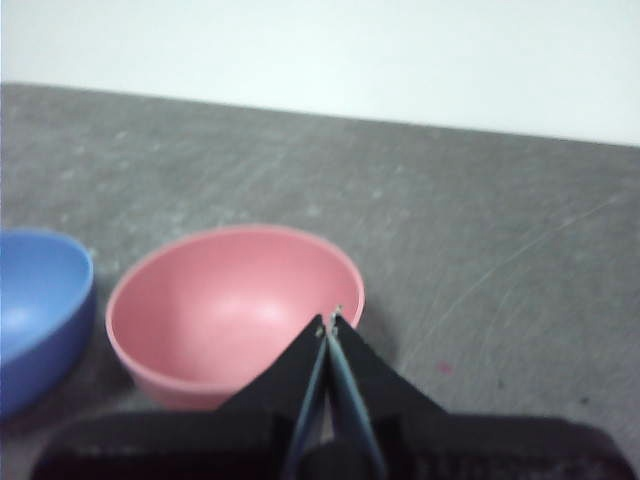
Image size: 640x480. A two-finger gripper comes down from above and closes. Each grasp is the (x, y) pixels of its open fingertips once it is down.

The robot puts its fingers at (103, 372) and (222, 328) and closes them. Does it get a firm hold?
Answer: Yes

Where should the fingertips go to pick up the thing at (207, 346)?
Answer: [[333, 330], [371, 331]]

